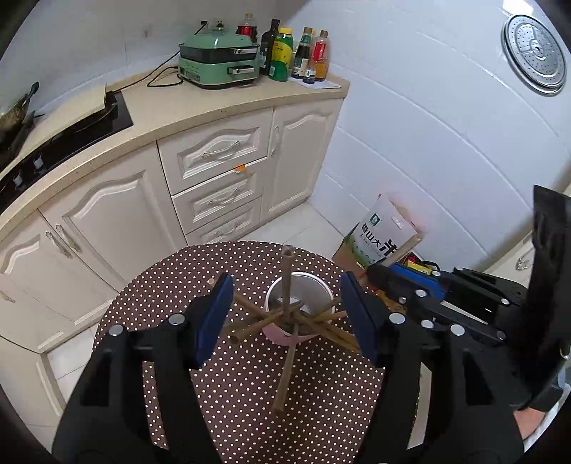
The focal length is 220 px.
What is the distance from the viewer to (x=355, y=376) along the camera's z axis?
268 mm

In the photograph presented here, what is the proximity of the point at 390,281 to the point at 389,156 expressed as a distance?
882mm

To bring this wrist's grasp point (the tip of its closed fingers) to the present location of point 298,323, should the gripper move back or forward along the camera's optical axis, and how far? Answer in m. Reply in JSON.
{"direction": "forward", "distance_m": 0.094}

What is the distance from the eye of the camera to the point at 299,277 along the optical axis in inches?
10.20

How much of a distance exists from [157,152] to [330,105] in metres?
0.73

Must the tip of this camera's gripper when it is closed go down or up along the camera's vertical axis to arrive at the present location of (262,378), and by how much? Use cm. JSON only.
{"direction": "down", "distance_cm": 19.2}

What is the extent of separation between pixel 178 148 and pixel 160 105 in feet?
0.56

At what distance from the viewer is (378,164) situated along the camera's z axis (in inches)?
36.36

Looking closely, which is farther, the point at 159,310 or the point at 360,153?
the point at 360,153

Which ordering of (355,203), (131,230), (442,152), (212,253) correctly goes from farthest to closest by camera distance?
1. (355,203)
2. (442,152)
3. (131,230)
4. (212,253)

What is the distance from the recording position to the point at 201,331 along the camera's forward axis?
0.07 meters

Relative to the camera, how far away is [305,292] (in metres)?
0.28

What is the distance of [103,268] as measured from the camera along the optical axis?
1.906 feet

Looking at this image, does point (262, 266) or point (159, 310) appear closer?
point (159, 310)

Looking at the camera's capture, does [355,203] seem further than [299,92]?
Yes

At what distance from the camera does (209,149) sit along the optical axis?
63.0 centimetres

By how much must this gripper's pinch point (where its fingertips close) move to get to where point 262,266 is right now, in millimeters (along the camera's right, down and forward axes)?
(-41, 45, 240)

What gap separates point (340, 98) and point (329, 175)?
1.450 ft

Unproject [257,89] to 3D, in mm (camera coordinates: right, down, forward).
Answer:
(-100, -453, 665)

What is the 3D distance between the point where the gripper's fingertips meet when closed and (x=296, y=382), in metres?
0.24

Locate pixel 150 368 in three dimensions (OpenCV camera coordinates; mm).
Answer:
(-203, 222, 225)

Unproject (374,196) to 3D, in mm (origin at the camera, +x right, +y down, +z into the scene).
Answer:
(437, -118, 1025)

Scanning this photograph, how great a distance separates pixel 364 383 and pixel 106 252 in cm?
80.4

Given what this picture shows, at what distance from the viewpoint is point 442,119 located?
0.60m

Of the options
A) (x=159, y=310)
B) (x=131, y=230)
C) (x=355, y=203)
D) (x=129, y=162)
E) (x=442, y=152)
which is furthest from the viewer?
(x=355, y=203)

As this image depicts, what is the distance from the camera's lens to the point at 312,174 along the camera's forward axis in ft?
4.01

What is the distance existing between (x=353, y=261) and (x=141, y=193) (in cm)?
97.6
